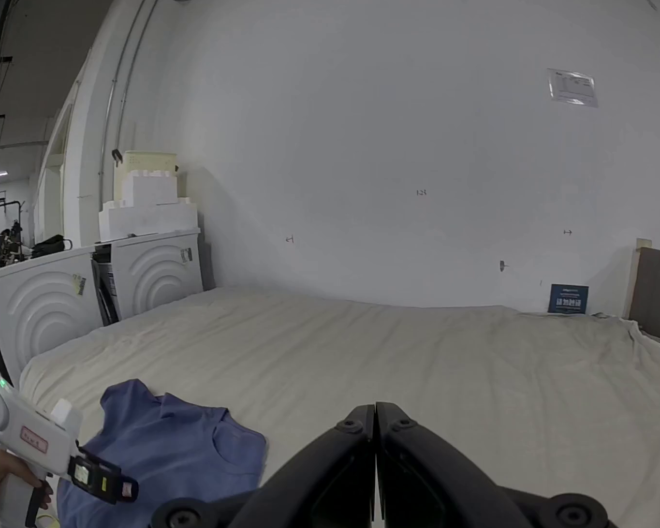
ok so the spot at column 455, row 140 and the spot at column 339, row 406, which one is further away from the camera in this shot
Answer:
The spot at column 455, row 140.
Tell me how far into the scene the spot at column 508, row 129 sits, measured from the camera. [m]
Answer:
Around 0.841m.
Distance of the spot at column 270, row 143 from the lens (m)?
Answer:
Around 1.352m.
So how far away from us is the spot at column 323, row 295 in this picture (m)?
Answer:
Around 1.327m.
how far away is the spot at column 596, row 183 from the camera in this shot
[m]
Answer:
Around 0.693m.
